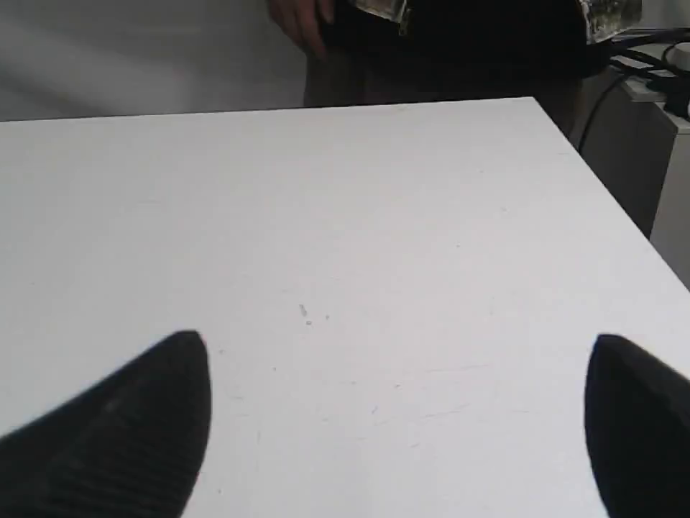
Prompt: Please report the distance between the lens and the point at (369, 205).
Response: 51.7 cm

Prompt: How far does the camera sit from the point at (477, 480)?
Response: 31.5 cm

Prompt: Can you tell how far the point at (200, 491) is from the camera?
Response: 31.9 cm

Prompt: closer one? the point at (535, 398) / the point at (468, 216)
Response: The point at (535, 398)

